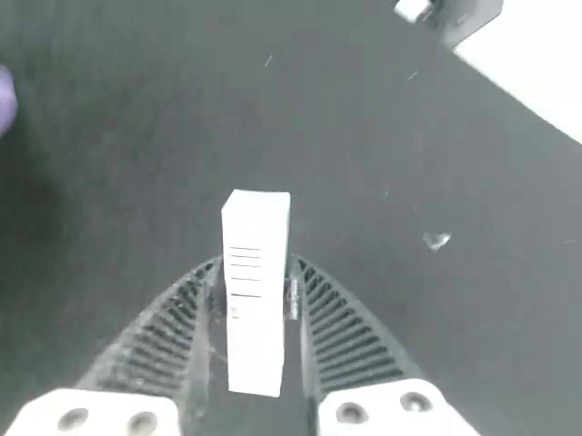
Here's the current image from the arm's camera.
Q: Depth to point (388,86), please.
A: ~32.4 centimetres
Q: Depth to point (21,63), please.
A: ~23.8 centimetres
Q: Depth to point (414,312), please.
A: ~29.4 centimetres
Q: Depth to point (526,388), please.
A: ~31.7 centimetres
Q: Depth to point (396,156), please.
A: ~31.4 centimetres
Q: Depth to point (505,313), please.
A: ~32.3 centimetres
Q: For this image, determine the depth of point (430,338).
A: ~29.5 centimetres
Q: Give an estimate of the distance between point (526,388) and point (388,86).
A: ~25.6 centimetres
